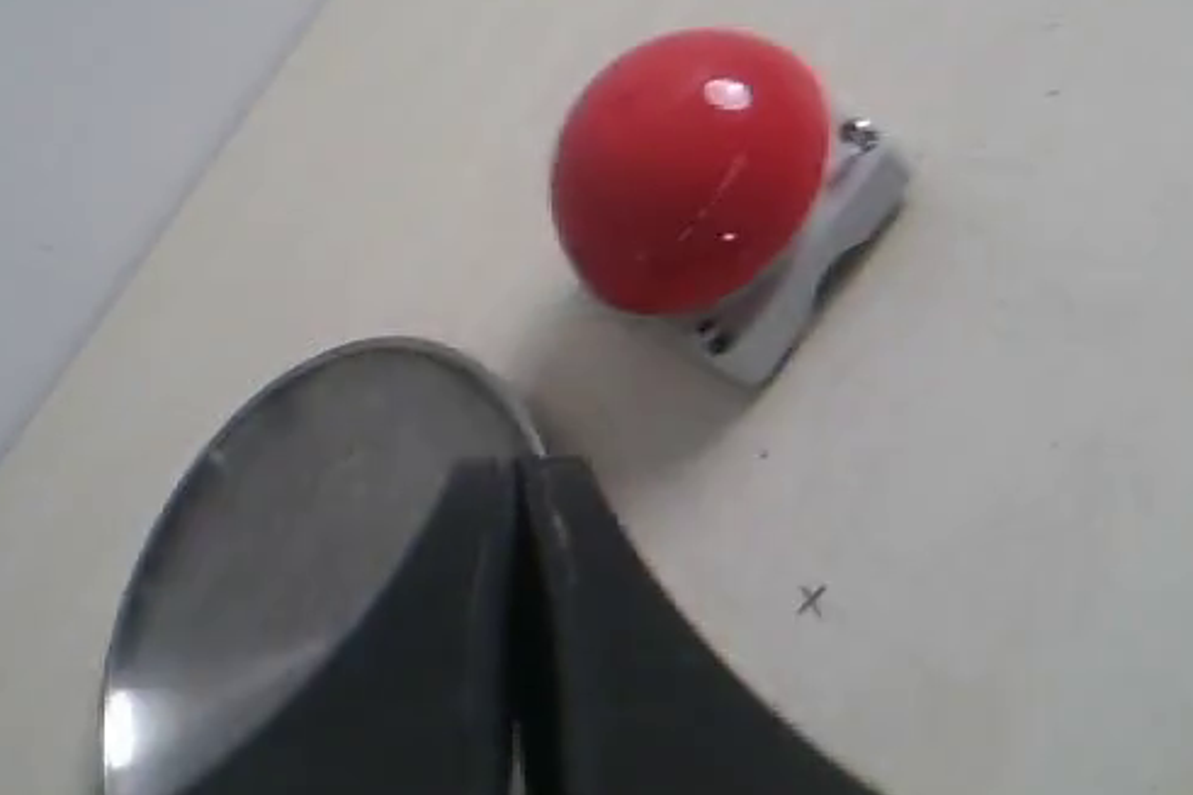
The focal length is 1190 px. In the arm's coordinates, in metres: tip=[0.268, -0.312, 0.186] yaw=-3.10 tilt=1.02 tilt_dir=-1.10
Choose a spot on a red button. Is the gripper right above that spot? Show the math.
Red button: at (691, 164)
Spot straight below the gripper: (1044, 762)
Error right in the image ≈ -0.046 m
Error up in the image ≈ 0.143 m
Image right, in the arm's axes = (cos(yaw), sin(yaw)) = (cos(-3.10), sin(-3.10)) = (-0.999, -0.042)
Image up, in the arm's axes = (-sin(yaw), cos(yaw)) = (0.042, -0.999)
Move = error right · image right + error up · image up = -0.046 · (-0.999, -0.042) + 0.143 · (0.042, -0.999) = (0.052, -0.141) m
Goal = tip + move = (0.268, -0.312) + (0.052, -0.141) = (0.320, -0.453) m
Distance to move = √(0.052² + (-0.141)²) = 0.150 m
Lined up (within 0.02 m)? 0.150 ≥ 0.02, so no
